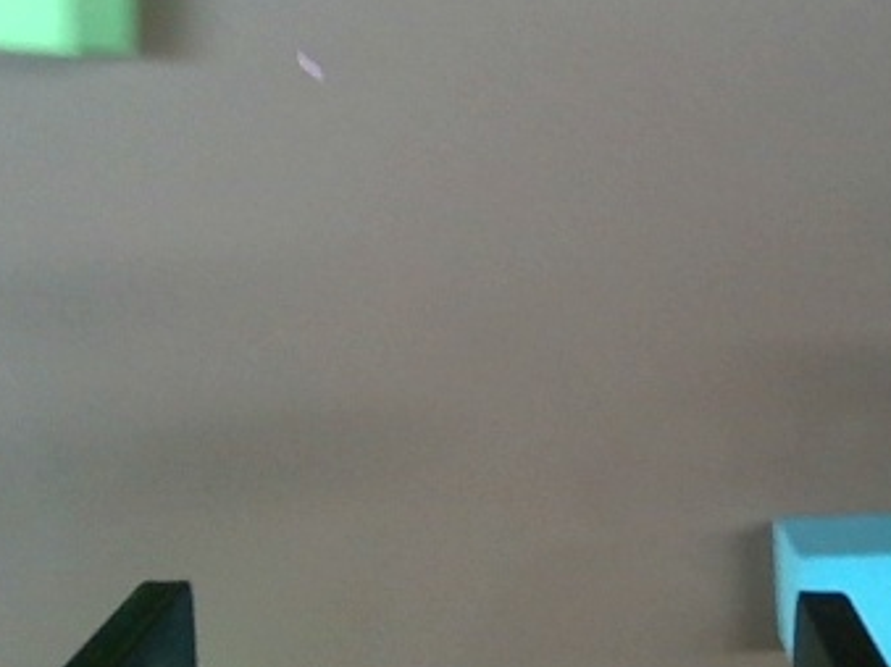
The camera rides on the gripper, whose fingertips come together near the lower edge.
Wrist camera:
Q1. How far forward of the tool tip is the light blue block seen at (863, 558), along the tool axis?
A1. ~10.9 in

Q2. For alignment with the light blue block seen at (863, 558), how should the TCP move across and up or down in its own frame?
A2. 5.7 in right; 3.8 in down

